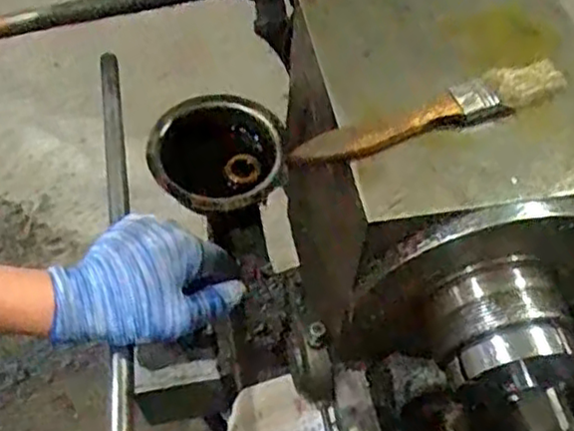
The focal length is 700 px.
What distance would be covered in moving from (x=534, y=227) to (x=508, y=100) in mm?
69

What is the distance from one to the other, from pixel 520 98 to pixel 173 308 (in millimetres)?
238

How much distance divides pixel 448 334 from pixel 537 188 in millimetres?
88

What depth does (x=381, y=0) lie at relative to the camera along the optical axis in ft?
1.425

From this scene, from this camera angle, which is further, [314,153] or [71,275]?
[71,275]

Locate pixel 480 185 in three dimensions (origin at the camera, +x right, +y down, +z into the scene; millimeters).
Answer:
(96, -15, 355)

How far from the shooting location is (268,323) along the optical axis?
2.121 feet

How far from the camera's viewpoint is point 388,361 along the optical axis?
0.494m

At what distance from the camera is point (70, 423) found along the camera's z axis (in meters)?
1.309

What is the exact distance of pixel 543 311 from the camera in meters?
0.364

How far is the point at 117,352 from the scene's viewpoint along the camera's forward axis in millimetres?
443

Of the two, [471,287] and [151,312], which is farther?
[151,312]

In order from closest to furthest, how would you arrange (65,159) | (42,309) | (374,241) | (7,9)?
(374,241) < (42,309) < (7,9) < (65,159)

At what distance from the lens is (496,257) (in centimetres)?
37.0

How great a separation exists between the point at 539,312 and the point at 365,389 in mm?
144

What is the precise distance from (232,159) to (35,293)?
32.5cm

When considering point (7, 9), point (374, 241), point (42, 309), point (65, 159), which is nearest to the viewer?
point (374, 241)

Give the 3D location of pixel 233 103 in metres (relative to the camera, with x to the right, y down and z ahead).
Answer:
(-0.056, -0.116, 0.726)

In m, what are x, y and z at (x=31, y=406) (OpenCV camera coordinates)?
(-0.499, 0.372, 1.321)

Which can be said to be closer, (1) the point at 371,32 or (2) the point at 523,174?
(2) the point at 523,174

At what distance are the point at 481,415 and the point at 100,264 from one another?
292mm

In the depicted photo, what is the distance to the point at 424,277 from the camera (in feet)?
1.243

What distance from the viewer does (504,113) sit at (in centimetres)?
37.7
